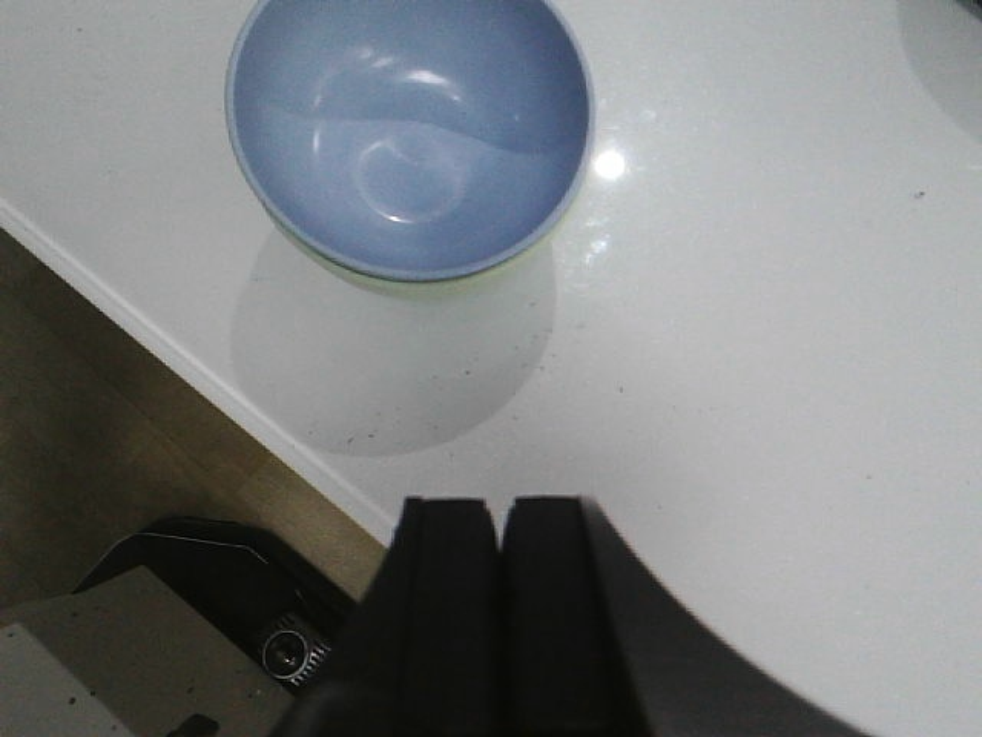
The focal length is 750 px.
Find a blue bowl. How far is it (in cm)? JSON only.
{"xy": [410, 134], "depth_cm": 33.6}
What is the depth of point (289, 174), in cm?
29.9
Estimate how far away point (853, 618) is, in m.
0.293
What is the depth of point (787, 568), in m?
0.299
